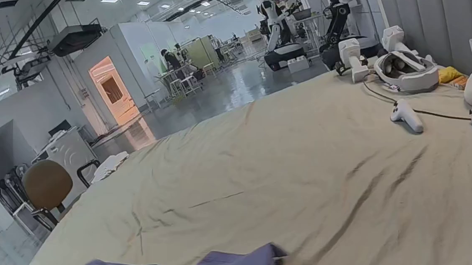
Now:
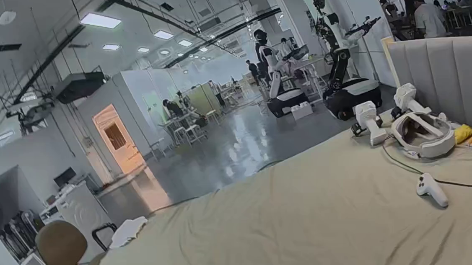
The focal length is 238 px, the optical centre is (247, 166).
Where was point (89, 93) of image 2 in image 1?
[85, 45]
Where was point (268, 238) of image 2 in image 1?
[233, 157]
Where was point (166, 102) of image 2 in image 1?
[164, 52]
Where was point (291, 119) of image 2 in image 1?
[287, 72]
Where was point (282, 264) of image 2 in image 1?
[241, 178]
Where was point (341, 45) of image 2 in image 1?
[340, 0]
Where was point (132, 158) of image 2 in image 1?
[128, 111]
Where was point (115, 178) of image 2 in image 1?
[109, 129]
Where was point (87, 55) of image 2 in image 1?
[84, 8]
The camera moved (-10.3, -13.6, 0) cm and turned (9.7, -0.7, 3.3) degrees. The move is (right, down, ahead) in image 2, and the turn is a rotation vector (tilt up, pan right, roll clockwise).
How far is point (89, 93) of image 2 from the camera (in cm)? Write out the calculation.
Match in image 1: (85, 45)
Lens distortion: too large to triangulate
Depth ~ 642.5 cm
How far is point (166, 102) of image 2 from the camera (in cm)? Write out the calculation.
Match in image 1: (164, 52)
Lens distortion: too large to triangulate
Depth ~ 716.7 cm
